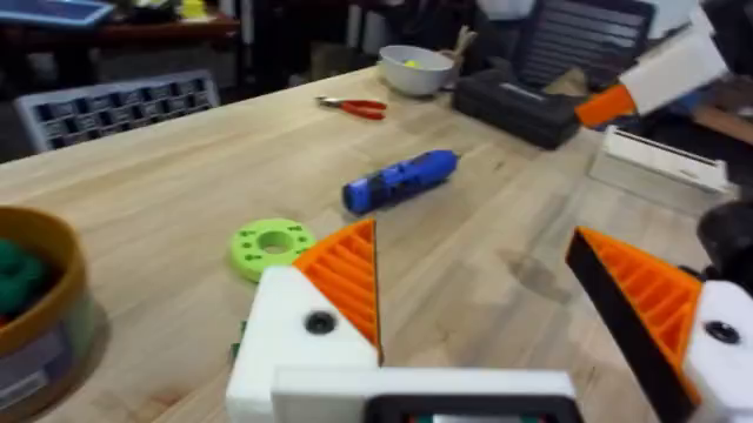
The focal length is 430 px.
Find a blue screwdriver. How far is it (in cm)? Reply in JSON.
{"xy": [400, 180], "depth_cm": 55.8}
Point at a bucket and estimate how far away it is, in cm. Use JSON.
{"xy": [34, 317], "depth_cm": 26.3}
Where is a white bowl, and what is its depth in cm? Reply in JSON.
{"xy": [414, 68], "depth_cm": 83.6}
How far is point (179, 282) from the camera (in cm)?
41.5
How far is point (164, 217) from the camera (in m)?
0.485
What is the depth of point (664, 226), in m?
0.640
